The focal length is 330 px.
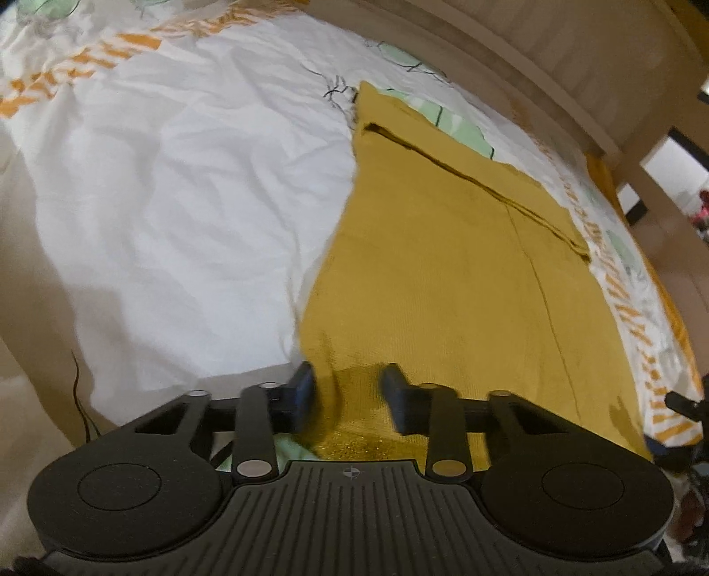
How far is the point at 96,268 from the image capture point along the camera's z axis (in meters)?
0.11

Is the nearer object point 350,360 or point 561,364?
point 350,360

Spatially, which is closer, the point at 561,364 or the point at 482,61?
the point at 561,364

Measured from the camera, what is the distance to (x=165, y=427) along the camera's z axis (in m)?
0.08

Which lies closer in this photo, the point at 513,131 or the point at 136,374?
the point at 136,374

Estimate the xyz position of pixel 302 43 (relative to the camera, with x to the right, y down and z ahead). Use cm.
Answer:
(-8.2, -44.2, 44.5)

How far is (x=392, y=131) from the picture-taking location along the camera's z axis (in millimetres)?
317

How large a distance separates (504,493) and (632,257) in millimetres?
875

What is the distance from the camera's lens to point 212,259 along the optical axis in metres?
0.14

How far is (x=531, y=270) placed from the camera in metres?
0.28

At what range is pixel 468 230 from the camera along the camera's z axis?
0.26m

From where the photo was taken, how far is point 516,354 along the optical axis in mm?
193

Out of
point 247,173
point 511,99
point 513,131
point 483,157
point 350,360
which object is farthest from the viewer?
point 511,99

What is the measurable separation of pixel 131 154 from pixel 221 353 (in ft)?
0.46

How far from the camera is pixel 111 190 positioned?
0.432ft

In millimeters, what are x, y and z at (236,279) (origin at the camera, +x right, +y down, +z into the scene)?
(-51, -8, 144)

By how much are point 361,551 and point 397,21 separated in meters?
1.23

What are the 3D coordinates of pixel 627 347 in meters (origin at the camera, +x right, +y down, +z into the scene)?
(0.378, 0.068, 0.328)

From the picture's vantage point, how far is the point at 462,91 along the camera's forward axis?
0.70 m

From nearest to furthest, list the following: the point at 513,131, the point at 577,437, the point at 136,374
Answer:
the point at 577,437 < the point at 136,374 < the point at 513,131

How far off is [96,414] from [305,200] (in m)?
0.17

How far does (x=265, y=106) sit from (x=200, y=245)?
0.545 ft

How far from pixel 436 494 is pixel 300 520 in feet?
0.08
